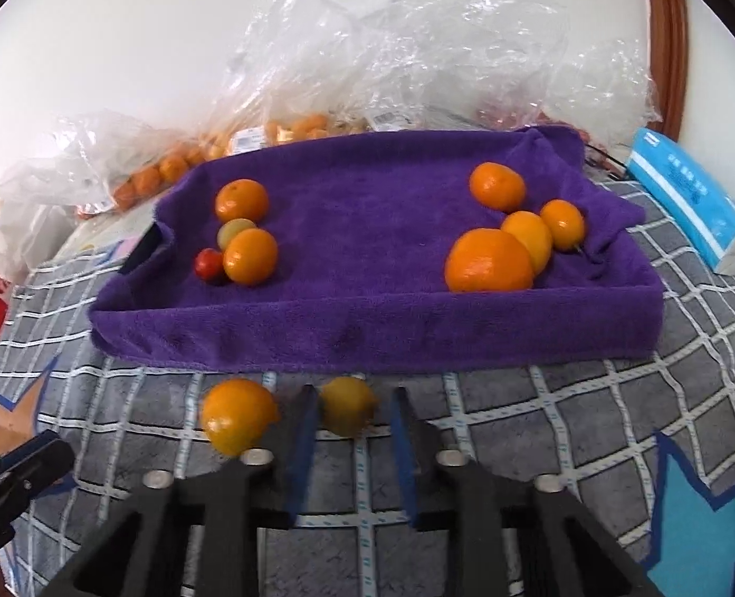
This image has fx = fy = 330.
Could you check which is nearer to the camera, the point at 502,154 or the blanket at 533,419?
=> blanket at 533,419
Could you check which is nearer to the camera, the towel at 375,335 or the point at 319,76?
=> towel at 375,335
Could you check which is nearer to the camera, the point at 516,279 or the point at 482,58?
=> point at 516,279
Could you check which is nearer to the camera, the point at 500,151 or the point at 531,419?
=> point at 531,419
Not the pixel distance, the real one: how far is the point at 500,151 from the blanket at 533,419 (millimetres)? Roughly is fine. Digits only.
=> 234
